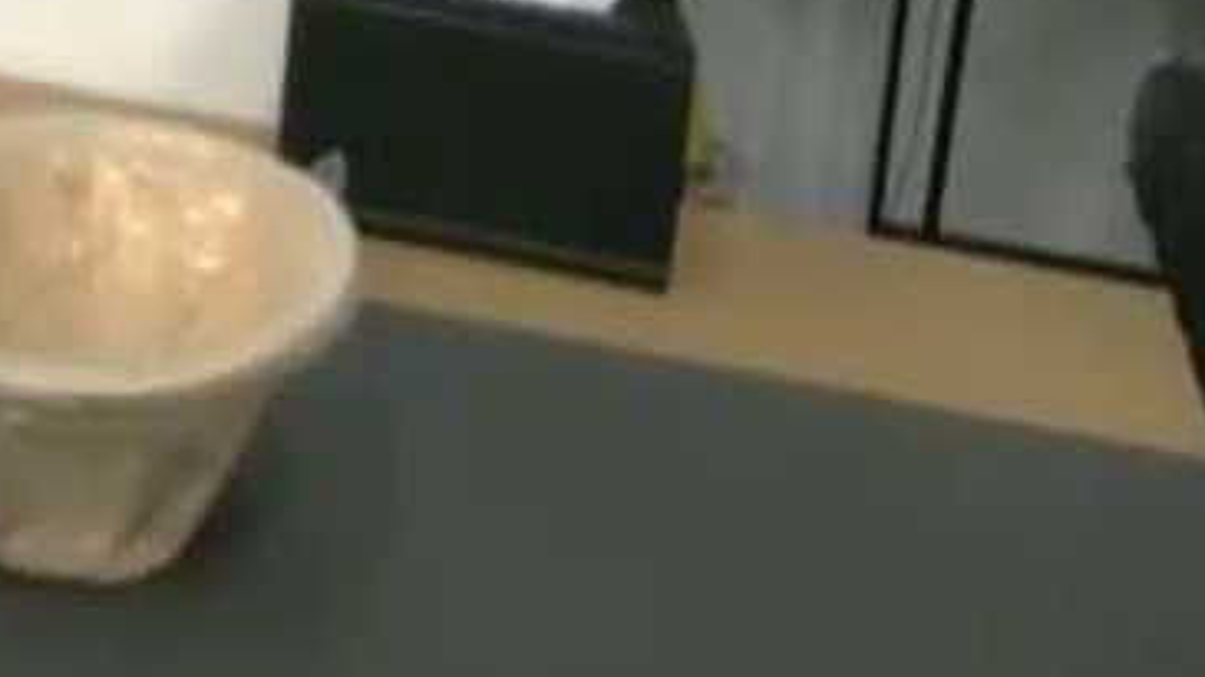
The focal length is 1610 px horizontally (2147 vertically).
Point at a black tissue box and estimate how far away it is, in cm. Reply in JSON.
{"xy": [506, 130], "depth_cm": 77.1}
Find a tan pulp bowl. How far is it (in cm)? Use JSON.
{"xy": [97, 285], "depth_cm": 56.8}
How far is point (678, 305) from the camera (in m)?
0.77
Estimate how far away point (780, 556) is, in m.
0.54
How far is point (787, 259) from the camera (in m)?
0.86
